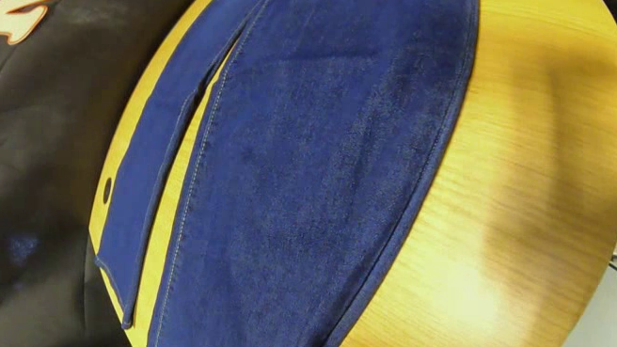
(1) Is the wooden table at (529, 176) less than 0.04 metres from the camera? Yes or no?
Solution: no
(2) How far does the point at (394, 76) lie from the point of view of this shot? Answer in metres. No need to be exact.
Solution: 0.13 metres
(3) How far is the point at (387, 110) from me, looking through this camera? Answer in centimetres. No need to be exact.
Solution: 12 centimetres
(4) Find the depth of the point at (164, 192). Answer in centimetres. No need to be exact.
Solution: 26 centimetres
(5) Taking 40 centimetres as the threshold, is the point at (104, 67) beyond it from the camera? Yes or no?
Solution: yes
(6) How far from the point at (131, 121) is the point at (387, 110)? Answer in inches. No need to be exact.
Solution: 20 inches
